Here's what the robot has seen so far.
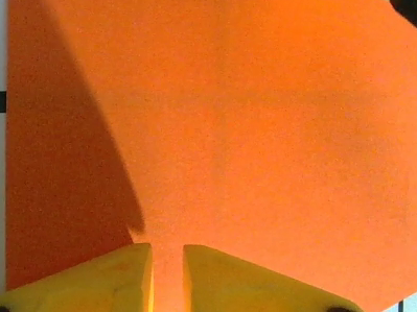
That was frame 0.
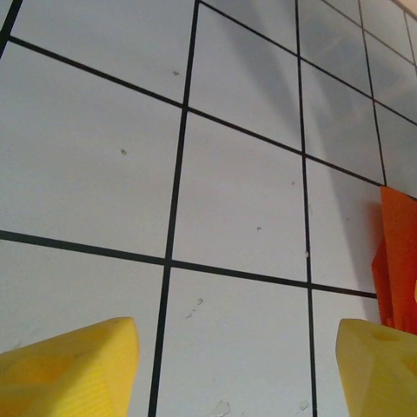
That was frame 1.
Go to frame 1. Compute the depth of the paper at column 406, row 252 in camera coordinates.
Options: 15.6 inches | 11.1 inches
11.1 inches
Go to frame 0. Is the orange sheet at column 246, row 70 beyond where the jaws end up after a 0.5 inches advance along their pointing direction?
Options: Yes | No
Yes
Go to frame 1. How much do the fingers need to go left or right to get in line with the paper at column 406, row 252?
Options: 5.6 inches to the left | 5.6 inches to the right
5.6 inches to the right
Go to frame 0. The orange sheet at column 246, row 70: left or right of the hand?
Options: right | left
right
